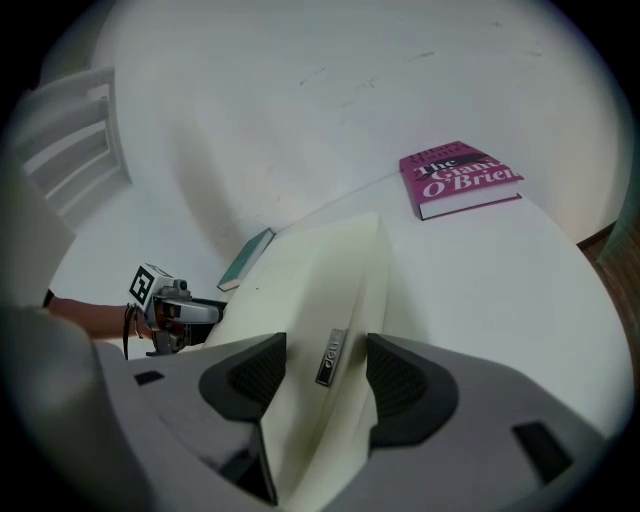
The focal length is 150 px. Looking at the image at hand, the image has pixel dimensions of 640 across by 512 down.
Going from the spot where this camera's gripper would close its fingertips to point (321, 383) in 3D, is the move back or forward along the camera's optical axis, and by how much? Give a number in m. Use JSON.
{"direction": "back", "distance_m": 0.032}

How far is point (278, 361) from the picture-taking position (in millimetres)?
82

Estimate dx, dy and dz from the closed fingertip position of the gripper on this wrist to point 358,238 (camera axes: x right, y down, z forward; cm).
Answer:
(4.0, -7.0, 2.8)

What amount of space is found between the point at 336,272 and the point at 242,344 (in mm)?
83

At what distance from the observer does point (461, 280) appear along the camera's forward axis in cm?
12.3

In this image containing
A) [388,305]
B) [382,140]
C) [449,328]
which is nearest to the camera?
[449,328]

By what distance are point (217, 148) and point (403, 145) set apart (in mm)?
549

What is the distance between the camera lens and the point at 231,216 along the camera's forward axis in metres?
0.57

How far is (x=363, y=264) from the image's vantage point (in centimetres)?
11.7

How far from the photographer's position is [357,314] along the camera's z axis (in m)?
0.10

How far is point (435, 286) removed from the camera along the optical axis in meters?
0.14

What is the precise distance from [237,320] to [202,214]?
2.310 ft

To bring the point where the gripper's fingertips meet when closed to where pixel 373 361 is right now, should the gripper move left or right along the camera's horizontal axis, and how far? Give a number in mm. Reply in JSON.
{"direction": "right", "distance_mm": 38}

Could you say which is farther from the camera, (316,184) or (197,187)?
(197,187)

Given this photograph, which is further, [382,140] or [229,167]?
[229,167]

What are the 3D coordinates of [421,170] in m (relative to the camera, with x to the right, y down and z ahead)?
(0.191, -0.166, 0.237)

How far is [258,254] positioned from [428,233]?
47.7 cm

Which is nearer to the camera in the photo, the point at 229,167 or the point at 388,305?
the point at 388,305

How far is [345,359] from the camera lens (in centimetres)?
7.9

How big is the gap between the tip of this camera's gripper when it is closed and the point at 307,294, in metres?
0.03

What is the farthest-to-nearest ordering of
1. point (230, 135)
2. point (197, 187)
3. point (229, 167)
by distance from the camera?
point (197, 187) → point (229, 167) → point (230, 135)

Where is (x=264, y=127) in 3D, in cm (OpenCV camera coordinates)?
(-15.5, -35.0, 32.1)

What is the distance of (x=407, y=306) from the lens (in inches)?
5.67

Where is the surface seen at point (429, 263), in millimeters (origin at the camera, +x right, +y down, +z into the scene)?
(128, 8, 158)

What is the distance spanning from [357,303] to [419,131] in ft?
1.40

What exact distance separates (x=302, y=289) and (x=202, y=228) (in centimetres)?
82.7

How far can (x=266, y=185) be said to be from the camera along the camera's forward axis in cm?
45.0
